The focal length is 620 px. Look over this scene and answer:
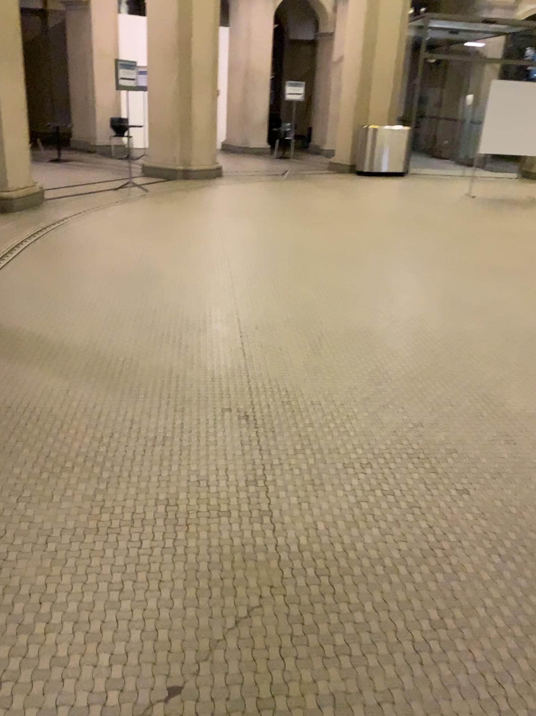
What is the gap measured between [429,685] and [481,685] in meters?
0.15

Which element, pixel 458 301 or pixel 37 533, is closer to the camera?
pixel 37 533

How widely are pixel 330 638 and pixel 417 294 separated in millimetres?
3589

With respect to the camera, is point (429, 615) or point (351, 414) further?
point (351, 414)

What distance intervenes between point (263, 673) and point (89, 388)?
1.89 metres

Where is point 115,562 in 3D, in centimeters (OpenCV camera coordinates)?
(-50, 67, 204)

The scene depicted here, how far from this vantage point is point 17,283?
469 cm

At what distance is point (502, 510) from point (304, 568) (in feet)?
2.86

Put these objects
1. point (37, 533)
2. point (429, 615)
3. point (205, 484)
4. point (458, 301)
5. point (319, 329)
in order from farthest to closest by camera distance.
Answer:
point (458, 301)
point (319, 329)
point (205, 484)
point (37, 533)
point (429, 615)

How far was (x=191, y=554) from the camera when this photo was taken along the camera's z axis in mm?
2105

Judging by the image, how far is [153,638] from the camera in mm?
1770

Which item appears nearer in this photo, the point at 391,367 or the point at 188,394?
the point at 188,394

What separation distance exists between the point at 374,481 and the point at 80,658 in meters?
1.33

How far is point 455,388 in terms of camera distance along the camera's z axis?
11.3 feet

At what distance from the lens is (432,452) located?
2801 millimetres

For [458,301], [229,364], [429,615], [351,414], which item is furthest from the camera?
[458,301]

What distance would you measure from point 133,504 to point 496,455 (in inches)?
63.4

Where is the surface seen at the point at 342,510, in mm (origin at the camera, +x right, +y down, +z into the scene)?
(285, 583, 2372)

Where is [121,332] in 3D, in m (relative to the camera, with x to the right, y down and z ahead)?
(-0.93, -0.16, 3.91)

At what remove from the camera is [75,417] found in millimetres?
2893

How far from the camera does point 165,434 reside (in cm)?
280

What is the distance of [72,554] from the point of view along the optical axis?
6.77 ft

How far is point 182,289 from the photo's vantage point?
4.77 m
